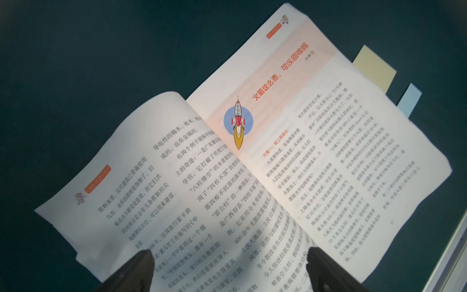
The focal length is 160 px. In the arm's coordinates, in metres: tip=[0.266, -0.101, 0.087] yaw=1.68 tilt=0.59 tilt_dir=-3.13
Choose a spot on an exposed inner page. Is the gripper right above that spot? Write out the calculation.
Exposed inner page: pixel (347, 164)
Spot straight below the gripper: (228, 221)
Offset right in the image ≈ 0.130 m
Offset up in the image ≈ 0.044 m
Image right, in the arm's axes = (cos(yaw), sin(yaw)) = (cos(1.68), sin(1.68)) = (-0.109, 0.994)
Image up, in the arm's axes = (-sin(yaw), cos(yaw)) = (-0.994, -0.109)
Move = offset right × image right + offset up × image up = 0.130 × (-0.109, 0.994) + 0.044 × (-0.994, -0.109) = (-0.058, 0.124) m
New position = tip + move = (0.266, -0.101) + (-0.058, 0.124) = (0.208, 0.023) m
Distance to move = √((-0.058)² + 0.124²) = 0.137 m
Lined up (within 0.02 m)? 0.137 ≥ 0.02, so no
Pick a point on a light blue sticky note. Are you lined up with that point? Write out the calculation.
Light blue sticky note: pixel (412, 94)
Spot straight below the gripper: (228, 221)
Offset right in the image ≈ 0.222 m
Offset up in the image ≈ 0.123 m
Image right, in the arm's axes = (cos(yaw), sin(yaw)) = (cos(1.68), sin(1.68)) = (-0.109, 0.994)
Image up, in the arm's axes = (-sin(yaw), cos(yaw)) = (-0.994, -0.109)
Move = offset right × image right + offset up × image up = 0.222 × (-0.109, 0.994) + 0.123 × (-0.994, -0.109) = (-0.146, 0.207) m
New position = tip + move = (0.266, -0.101) + (-0.146, 0.207) = (0.120, 0.106) m
Distance to move = √((-0.146)² + 0.207²) = 0.253 m
Lined up (within 0.02 m)? 0.253 ≥ 0.02, so no
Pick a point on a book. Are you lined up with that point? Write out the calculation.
Book: pixel (287, 162)
Spot straight below the gripper: (228, 221)
Offset right in the image ≈ 0.062 m
Offset up in the image ≈ 0.046 m
Image right, in the arm's axes = (cos(yaw), sin(yaw)) = (cos(1.68), sin(1.68)) = (-0.109, 0.994)
Image up, in the arm's axes = (-sin(yaw), cos(yaw)) = (-0.994, -0.109)
Move = offset right × image right + offset up × image up = 0.062 × (-0.109, 0.994) + 0.046 × (-0.994, -0.109) = (-0.052, 0.057) m
New position = tip + move = (0.266, -0.101) + (-0.052, 0.057) = (0.214, -0.044) m
Distance to move = √((-0.052)² + 0.057²) = 0.077 m
Lined up (within 0.02 m)? 0.077 ≥ 0.02, so no
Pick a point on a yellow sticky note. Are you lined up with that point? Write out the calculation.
Yellow sticky note: pixel (368, 63)
Spot straight below the gripper: (228, 221)
Offset right in the image ≈ 0.168 m
Offset up in the image ≈ 0.157 m
Image right, in the arm's axes = (cos(yaw), sin(yaw)) = (cos(1.68), sin(1.68)) = (-0.109, 0.994)
Image up, in the arm's axes = (-sin(yaw), cos(yaw)) = (-0.994, -0.109)
Move = offset right × image right + offset up × image up = 0.168 × (-0.109, 0.994) + 0.157 × (-0.994, -0.109) = (-0.174, 0.150) m
New position = tip + move = (0.266, -0.101) + (-0.174, 0.150) = (0.092, 0.049) m
Distance to move = √((-0.174)² + 0.150²) = 0.230 m
Lined up (within 0.02 m)? 0.230 ≥ 0.02, so no
